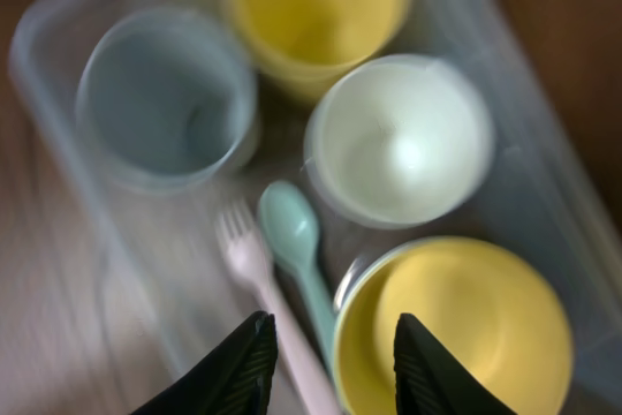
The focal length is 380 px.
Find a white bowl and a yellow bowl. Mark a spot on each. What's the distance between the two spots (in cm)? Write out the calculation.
White bowl: pixel (399, 131), depth ≈ 18.0 cm
Yellow bowl: pixel (453, 280), depth ≈ 23.0 cm
Gap across the image ≈ 9.2 cm
Depth gap = 23.0 − 18.0 = 5.0 cm
Total distance = √(gap across the image² + depth gap²) = √(9.2² + 5.0²) = 10.5 cm
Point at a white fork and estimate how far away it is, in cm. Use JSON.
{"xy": [245, 251], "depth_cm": 25.3}
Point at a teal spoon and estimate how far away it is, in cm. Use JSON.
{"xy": [289, 224], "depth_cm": 25.3}
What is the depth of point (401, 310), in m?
0.23
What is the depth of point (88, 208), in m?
0.25
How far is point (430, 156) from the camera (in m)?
0.18
